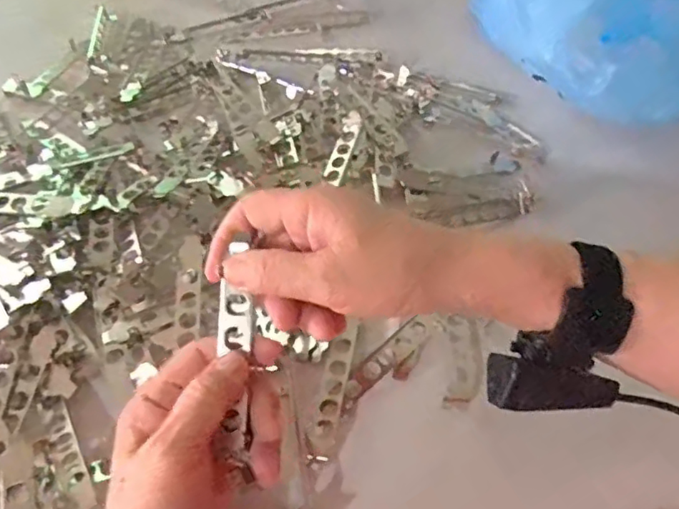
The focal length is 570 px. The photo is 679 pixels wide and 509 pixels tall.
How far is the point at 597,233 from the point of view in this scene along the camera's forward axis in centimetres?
52.0

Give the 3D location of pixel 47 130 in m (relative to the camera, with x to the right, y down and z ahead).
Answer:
(-0.284, -0.121, 0.557)

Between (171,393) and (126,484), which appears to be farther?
(171,393)

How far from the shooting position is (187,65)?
0.608 meters

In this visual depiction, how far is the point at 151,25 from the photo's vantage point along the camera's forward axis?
2.172 feet

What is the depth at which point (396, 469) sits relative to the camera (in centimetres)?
37.4

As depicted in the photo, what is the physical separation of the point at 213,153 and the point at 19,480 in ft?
0.977

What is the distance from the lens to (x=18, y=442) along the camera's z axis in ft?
1.194

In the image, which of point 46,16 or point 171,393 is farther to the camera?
point 46,16

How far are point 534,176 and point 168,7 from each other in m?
0.490

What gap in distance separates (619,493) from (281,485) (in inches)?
8.43

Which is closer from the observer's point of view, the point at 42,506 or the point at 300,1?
the point at 42,506

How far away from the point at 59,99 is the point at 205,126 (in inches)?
6.79

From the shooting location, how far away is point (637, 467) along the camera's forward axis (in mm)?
367

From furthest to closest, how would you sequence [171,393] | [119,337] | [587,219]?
[587,219]
[119,337]
[171,393]

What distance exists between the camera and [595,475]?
0.369m

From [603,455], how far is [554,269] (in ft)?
0.530

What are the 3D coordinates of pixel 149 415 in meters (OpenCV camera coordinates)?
(-0.101, 0.086, 0.305)

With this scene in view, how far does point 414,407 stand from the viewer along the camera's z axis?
0.397m

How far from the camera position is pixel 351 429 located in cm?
38.8

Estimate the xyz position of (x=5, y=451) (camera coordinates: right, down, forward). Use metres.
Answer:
(-0.213, 0.125, 0.364)

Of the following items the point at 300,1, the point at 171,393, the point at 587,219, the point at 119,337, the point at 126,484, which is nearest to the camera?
the point at 126,484

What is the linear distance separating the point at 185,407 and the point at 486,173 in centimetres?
34.4
